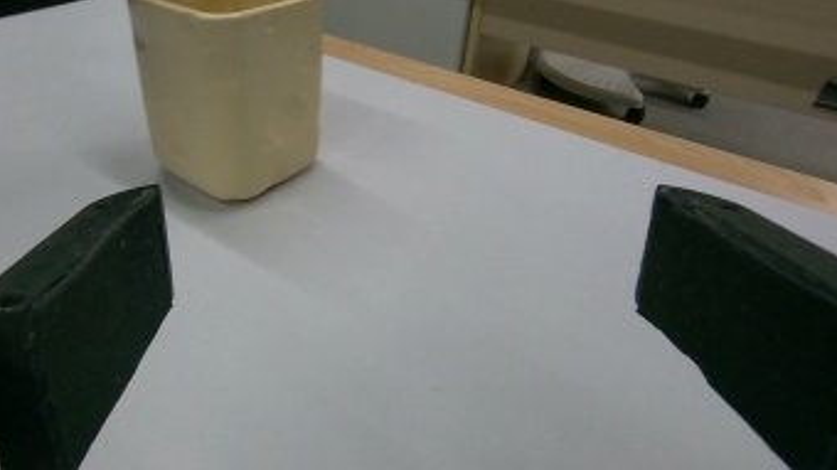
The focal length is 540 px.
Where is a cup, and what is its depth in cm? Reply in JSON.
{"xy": [225, 20], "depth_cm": 24.0}
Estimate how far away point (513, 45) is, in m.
1.808
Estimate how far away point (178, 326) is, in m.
0.230
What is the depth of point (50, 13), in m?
0.570
